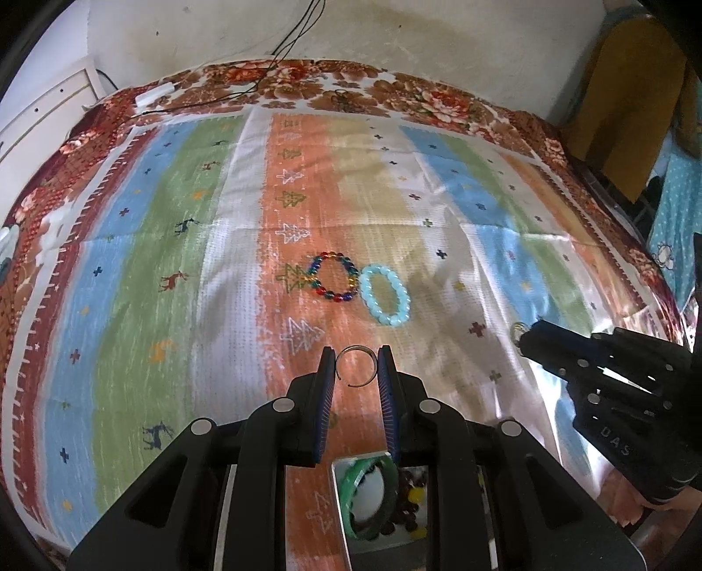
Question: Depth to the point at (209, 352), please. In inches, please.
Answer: 8.4 inches

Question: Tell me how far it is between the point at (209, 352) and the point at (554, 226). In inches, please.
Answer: 27.1 inches

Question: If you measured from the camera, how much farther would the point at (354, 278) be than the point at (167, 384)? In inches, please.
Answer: 4.5 inches

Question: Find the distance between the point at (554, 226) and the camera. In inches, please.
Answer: 19.4 inches

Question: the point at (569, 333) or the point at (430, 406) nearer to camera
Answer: the point at (430, 406)

